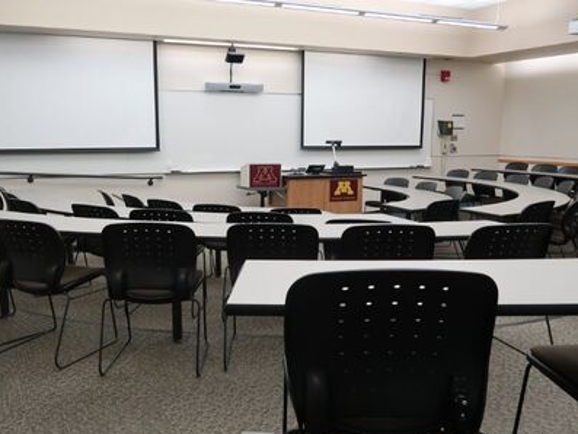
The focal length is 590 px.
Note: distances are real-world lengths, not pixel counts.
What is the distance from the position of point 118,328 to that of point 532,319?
2974 millimetres

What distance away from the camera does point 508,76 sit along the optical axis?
1179 centimetres

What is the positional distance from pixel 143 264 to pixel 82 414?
864 mm

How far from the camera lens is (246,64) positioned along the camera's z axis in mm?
9299

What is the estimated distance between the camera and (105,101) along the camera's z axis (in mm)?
8318

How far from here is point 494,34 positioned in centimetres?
1044

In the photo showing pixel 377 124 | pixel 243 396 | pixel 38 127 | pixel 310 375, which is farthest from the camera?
pixel 377 124

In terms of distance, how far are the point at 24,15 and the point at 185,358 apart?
234 inches

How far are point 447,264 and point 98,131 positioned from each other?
700 cm

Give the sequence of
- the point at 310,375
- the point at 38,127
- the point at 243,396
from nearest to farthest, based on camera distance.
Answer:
1. the point at 310,375
2. the point at 243,396
3. the point at 38,127

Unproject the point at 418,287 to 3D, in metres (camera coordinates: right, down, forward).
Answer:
(0.32, 0.17, 1.46)

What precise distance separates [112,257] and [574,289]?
2.29 meters

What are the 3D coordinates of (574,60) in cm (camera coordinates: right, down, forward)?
(490, -268, 1049)

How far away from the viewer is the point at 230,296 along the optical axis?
1752 millimetres

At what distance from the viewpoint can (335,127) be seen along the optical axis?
10.0 metres

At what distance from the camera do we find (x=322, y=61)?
386 inches

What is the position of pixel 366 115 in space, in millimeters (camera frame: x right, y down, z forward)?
(1315, -1728, 10280)

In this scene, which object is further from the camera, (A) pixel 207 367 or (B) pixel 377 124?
(B) pixel 377 124

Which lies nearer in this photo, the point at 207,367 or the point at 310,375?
the point at 310,375

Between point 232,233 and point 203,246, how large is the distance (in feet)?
1.71

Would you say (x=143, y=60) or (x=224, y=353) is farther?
(x=143, y=60)

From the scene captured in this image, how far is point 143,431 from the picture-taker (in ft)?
8.44

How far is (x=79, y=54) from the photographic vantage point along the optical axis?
321 inches
